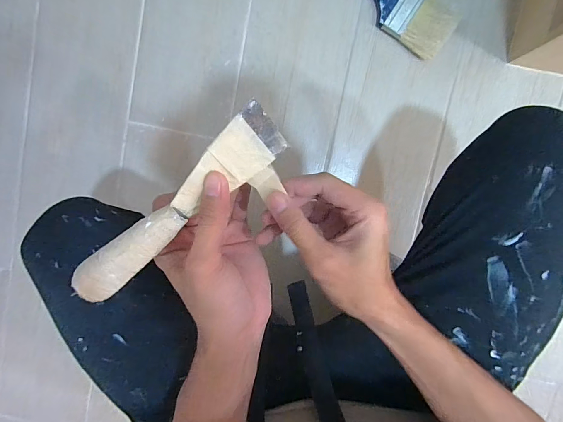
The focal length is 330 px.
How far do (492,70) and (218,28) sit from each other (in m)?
0.529

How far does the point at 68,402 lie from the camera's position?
811mm

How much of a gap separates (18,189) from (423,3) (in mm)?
890

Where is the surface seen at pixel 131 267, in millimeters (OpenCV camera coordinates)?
(-98, 37, 225)

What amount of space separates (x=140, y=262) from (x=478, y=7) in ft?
2.347

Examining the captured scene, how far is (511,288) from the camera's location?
11.70 inches

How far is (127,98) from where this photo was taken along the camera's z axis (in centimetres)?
67.2

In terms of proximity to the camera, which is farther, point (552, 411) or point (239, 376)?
point (552, 411)

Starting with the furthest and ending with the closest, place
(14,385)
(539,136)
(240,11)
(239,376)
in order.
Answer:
(14,385), (240,11), (539,136), (239,376)

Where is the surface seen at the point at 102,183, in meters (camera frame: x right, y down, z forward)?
(-0.369, -0.059, 0.701)

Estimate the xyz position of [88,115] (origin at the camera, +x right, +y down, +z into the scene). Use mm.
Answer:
(-387, -195, 681)

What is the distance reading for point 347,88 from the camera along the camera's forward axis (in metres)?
0.630

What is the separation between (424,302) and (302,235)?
187 mm

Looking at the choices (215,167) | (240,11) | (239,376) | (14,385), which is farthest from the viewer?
(14,385)

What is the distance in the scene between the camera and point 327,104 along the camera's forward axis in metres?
0.637

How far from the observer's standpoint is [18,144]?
28.04 inches

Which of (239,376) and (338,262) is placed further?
(239,376)

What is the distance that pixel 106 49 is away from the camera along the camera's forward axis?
66.0cm

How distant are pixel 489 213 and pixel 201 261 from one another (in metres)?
0.271

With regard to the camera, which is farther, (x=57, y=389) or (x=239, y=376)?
(x=57, y=389)

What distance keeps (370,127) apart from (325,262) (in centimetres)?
46.8

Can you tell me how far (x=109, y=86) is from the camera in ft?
2.192

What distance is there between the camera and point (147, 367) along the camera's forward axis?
383mm
